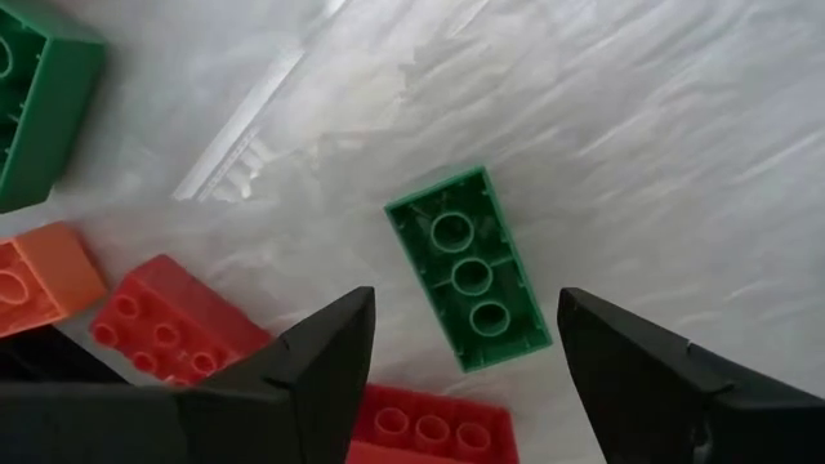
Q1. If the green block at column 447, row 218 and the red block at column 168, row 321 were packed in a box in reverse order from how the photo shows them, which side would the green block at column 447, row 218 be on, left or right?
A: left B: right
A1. A

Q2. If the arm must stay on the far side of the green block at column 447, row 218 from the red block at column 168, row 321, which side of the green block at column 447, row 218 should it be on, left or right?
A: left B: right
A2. B

